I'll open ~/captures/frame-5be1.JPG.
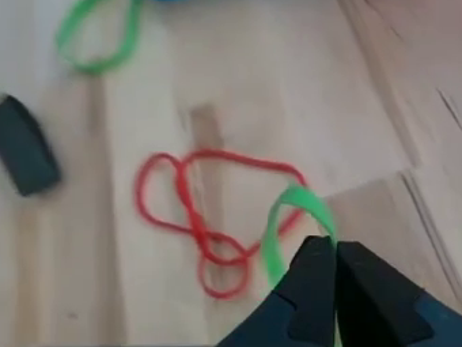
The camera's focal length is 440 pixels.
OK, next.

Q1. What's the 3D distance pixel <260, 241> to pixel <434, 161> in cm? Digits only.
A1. 7.2

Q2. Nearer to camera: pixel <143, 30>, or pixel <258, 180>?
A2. pixel <258, 180>

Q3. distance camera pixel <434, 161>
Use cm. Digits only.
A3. 15.1

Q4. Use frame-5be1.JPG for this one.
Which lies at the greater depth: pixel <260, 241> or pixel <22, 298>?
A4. pixel <22, 298>

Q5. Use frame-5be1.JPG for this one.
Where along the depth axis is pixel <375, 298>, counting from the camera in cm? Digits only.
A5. 6.9

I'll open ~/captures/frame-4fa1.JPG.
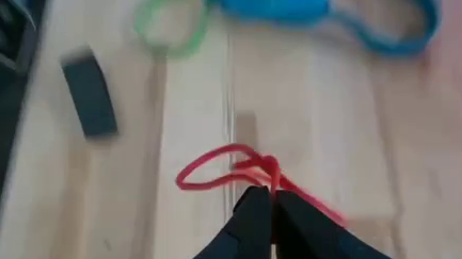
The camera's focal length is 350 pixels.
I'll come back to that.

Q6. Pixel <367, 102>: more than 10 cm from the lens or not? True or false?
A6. True.

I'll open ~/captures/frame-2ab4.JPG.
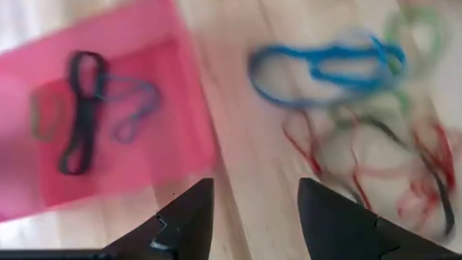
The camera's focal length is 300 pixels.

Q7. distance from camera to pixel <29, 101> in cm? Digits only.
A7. 39.1

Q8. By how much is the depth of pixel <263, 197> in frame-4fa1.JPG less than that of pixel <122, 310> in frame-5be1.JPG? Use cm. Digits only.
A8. 9.4

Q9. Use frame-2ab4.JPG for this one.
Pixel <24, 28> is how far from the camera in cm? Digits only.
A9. 42.3

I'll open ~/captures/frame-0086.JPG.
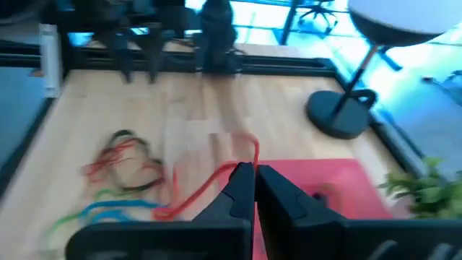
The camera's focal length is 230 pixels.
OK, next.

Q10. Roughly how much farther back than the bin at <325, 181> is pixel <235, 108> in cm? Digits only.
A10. 11.4

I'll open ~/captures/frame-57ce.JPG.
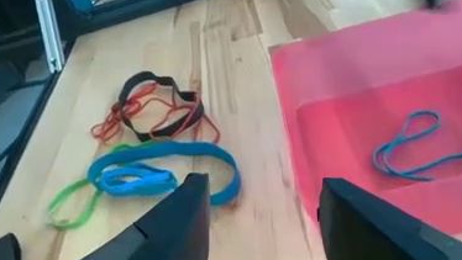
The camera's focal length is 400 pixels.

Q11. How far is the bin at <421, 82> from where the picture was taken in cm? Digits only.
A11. 37.8

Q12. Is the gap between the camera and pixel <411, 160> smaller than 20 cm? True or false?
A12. False.

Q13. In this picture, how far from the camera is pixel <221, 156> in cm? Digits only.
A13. 37.4

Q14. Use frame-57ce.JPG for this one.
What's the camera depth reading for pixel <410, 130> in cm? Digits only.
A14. 33.7

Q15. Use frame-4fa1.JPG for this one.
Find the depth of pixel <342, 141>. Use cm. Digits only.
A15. 18.9

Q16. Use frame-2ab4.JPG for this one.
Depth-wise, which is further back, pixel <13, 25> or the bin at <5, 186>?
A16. pixel <13, 25>

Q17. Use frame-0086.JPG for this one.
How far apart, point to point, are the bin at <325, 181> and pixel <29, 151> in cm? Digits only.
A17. 53.5

